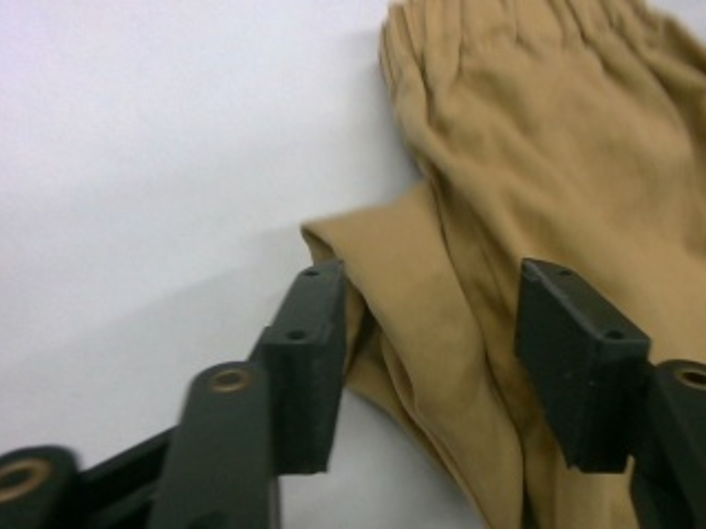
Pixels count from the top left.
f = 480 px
**how far away is the spot at pixel (475,192) from the garment near (632,188)
Give it in mm. Don't use digits.**
seventy-seven millimetres

**the depth at the garment near (632,188), in mm? Don't use digits.**
one hundred sixty-six millimetres

**The spot at pixel (532,234) from the spot at pixel (482,67), distance, in mm? Don't use digits.**
seventy-seven millimetres

**Range to the spot at pixel (475,192), in mm? Don't use digits.**
one hundred thirty-one millimetres

**distance from the spot at pixel (437,318) to the spot at pixel (49,155), in mm? Don't use digits.**
one hundred twenty-eight millimetres

**quick q: the spot at pixel (261,322) under 90 millimetres from the cam? (yes/no)**
no

**Tell me how far into the scene the spot at pixel (49,155) sits, measured from the camera. Give it in mm. Don't use digits.**
one hundred fifty-three millimetres

